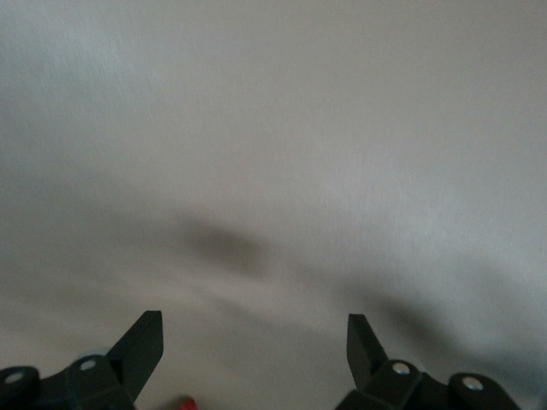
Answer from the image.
Prompt: Camera distance of point (x=169, y=87), in meters? Leave out the unit.
Response: 0.184

Prompt: Next: point (x=464, y=75) or point (x=470, y=329), which is closer to the camera?
Response: point (x=464, y=75)

Prompt: Looking at this photo, what's the depth of point (x=348, y=42), in meters? Leave out the unit.
Response: 0.193

Prompt: What's the distance to point (x=518, y=151) from the camera position, in meters? Leave out the unit.
Response: 0.220

Prompt: Estimate the distance from the camera to point (x=376, y=370). Report lengths in meters. Leave out the unit.
Response: 0.113

